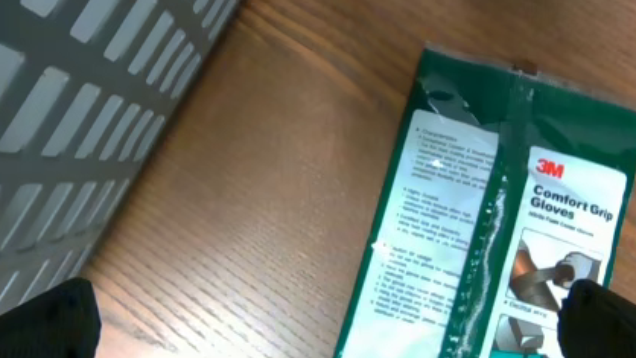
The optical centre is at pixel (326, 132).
**Along the camera's axes (x right, y down, z forward), how many centimeters is the green glove pack from the gripper's fingertips in x, in y, and in z? Make each value positive if it lies on that axis's positive side of the fingertips.**
(9.9, 2.4, 17.7)

